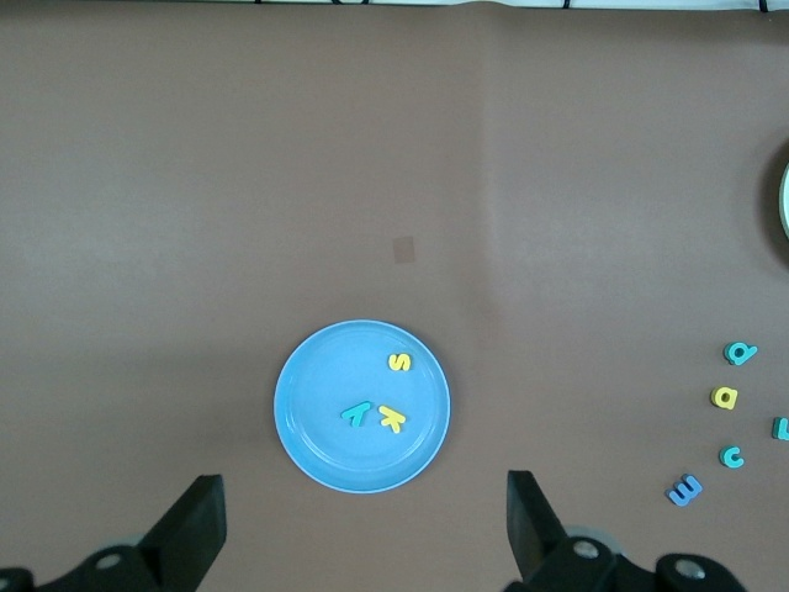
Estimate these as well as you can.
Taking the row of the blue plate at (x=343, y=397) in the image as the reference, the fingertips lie below it.
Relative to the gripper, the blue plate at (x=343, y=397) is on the left.
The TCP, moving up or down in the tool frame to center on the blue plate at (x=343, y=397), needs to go 84 millimeters down.
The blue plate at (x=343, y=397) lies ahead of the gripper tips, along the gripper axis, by 386 millimeters.
